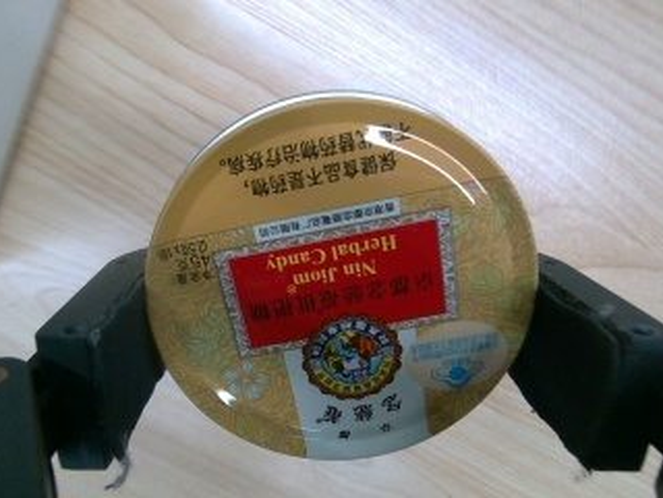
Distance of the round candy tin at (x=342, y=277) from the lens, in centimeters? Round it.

8 centimeters

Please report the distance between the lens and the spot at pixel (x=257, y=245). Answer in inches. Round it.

3 inches

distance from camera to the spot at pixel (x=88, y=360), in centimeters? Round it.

6 centimeters

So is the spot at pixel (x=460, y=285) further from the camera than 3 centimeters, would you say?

yes

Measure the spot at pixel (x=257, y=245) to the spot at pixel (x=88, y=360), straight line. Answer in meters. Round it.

0.03 meters

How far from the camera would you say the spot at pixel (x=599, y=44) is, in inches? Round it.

6 inches

